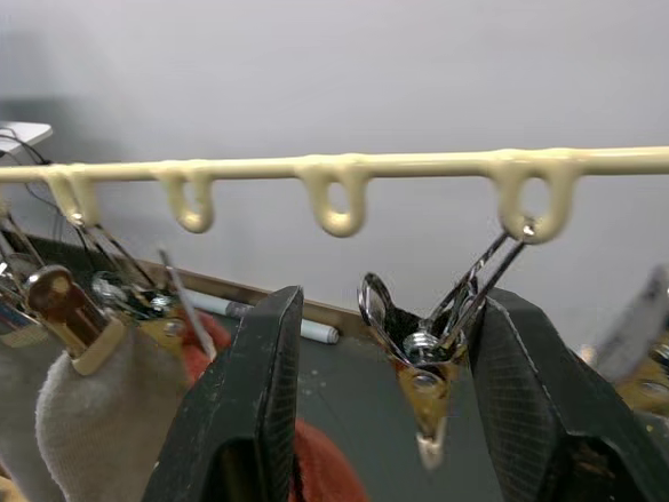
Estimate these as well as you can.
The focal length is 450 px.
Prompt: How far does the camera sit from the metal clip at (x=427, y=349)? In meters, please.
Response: 0.100

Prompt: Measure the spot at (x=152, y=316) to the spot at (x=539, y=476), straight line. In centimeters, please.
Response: 11.2

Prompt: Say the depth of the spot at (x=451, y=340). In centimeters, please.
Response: 9.9

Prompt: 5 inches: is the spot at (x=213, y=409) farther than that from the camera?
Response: nope

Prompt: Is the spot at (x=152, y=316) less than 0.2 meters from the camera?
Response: yep

